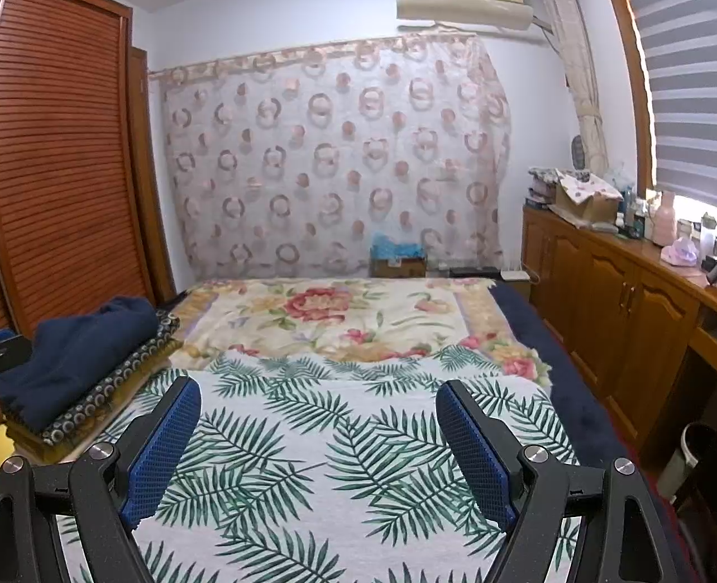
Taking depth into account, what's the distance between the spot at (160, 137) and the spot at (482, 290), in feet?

roughly 7.2 feet

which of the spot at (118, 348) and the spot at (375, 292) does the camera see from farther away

the spot at (375, 292)

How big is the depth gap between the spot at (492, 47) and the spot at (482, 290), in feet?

roughly 0.9 feet

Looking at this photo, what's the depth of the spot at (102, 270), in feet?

roughly 3.2 feet

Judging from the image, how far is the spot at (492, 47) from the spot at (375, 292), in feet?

roughly 5.8 feet

